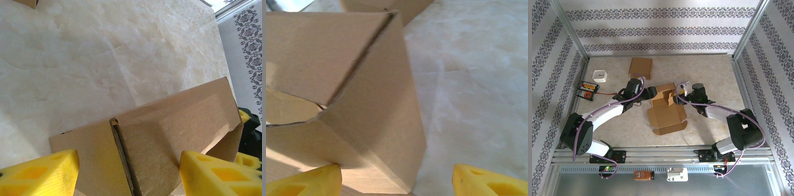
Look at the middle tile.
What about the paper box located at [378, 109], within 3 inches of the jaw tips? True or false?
True.
